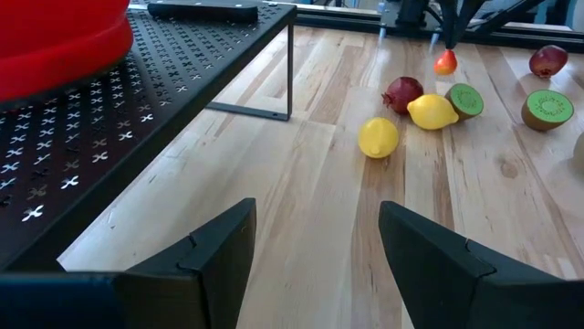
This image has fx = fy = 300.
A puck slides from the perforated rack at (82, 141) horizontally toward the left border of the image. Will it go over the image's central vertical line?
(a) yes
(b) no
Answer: b
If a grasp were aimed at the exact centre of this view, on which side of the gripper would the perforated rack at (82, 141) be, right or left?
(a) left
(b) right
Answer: a
